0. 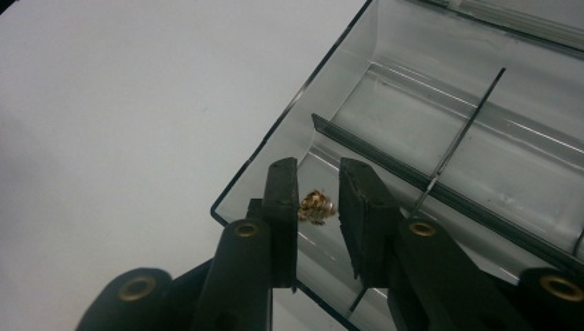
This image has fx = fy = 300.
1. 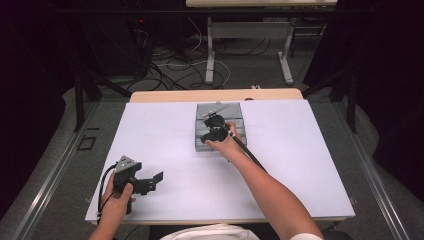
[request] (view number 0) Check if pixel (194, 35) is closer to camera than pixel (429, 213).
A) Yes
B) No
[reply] B
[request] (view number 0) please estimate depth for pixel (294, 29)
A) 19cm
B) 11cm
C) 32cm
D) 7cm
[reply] A
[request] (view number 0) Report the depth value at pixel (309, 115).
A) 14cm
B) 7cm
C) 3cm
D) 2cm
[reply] A
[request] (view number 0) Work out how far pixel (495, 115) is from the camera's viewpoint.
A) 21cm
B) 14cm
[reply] B
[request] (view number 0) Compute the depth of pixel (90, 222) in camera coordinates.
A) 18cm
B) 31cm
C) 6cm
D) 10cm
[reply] A
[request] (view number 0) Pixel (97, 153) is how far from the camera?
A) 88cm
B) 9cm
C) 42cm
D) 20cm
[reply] D
